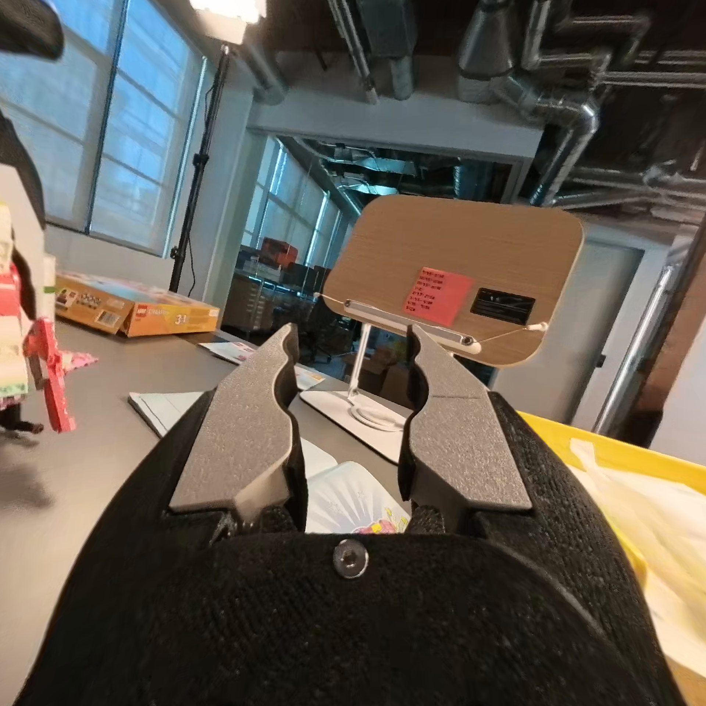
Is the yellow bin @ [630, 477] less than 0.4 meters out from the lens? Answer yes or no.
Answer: yes
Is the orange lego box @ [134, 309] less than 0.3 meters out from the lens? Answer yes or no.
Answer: no
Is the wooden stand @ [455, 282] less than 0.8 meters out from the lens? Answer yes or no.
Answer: yes
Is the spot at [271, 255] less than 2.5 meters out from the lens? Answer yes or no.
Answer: no
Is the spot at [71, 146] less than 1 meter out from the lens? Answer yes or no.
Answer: no
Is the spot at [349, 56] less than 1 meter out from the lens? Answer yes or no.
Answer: no
